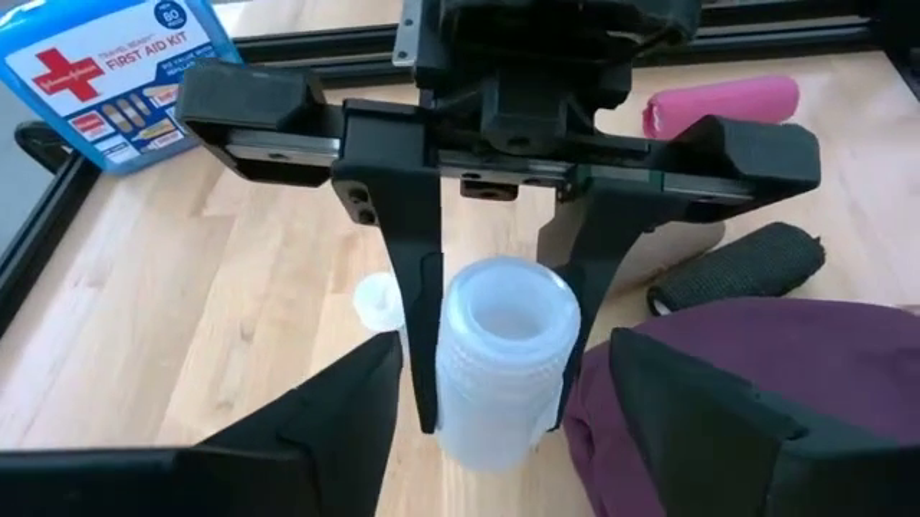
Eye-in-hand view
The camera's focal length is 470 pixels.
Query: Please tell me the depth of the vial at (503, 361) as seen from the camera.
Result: Approximately 10.0 centimetres
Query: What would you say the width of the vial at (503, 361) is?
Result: Approximately 3.1 centimetres
